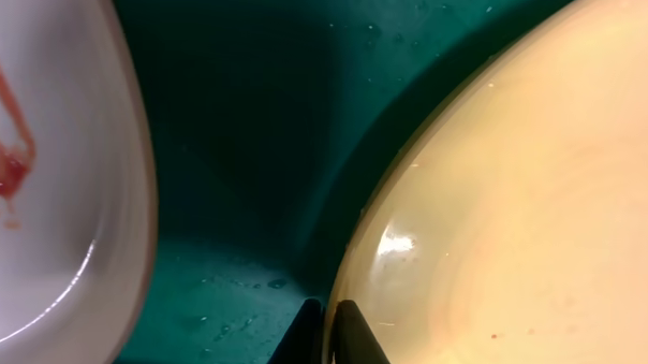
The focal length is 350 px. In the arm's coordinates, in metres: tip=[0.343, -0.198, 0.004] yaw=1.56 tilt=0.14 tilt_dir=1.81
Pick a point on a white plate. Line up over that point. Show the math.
White plate: pixel (71, 230)
Going straight down, the gripper lands at: (321, 296)
Offset right in the image ≈ -0.057 m
Offset up in the image ≈ 0.029 m
Image right, in the arm's axes = (cos(yaw), sin(yaw)) = (cos(1.56), sin(1.56)) = (0.011, 1.000)
Image up, in the arm's axes = (-sin(yaw), cos(yaw)) = (-1.000, 0.011)
Move = offset right × image right + offset up × image up = -0.057 × (0.011, 1.000) + 0.029 × (-1.000, 0.011) = (-0.030, -0.057) m
Target = tip + move = (0.343, -0.198) + (-0.030, -0.057) = (0.313, -0.255) m
Length of the move = √((-0.030)² + (-0.057)²) = 0.064 m
Lined up before moving (within 0.02 m)? 0.064 ≥ 0.02, so no
